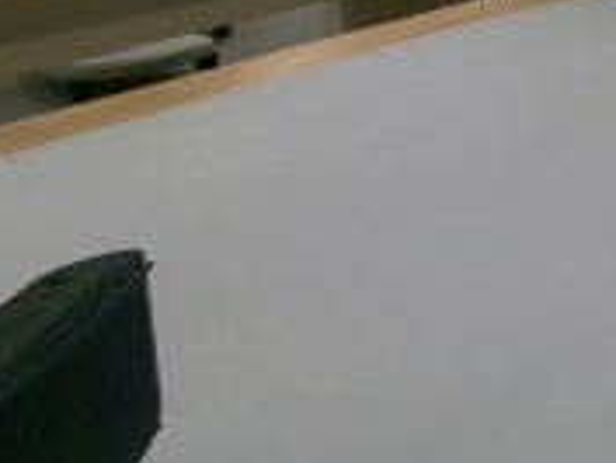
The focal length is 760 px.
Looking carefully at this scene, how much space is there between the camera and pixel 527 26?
475 millimetres

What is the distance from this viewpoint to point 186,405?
0.230 meters

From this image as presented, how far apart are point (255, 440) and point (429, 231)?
113mm

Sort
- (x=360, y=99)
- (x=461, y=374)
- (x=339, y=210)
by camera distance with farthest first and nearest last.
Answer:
(x=360, y=99)
(x=339, y=210)
(x=461, y=374)

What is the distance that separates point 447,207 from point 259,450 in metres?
0.136

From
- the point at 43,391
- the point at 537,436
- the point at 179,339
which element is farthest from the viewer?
the point at 179,339

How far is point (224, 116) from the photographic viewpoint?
40.6 centimetres

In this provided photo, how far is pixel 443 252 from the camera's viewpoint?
27.7 cm

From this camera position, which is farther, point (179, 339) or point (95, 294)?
point (179, 339)

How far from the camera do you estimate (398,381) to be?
22.4cm

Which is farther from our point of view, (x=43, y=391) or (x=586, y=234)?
(x=586, y=234)

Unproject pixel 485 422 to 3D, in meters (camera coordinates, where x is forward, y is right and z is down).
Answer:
(0.205, 0.050, 0.053)

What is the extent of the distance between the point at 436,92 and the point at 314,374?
0.713 ft

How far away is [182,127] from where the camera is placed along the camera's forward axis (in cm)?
40.1

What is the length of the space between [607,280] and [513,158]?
9.6 cm

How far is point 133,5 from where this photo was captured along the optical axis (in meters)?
1.426

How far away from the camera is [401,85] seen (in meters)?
0.413

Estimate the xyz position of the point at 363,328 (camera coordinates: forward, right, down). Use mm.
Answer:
(247, 19, 32)

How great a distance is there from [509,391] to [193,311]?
0.370 ft

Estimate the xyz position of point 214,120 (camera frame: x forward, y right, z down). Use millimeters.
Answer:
(402, -47, -58)

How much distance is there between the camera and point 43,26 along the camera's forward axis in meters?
1.383

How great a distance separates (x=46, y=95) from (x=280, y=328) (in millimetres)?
1951

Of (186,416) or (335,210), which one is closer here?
(186,416)
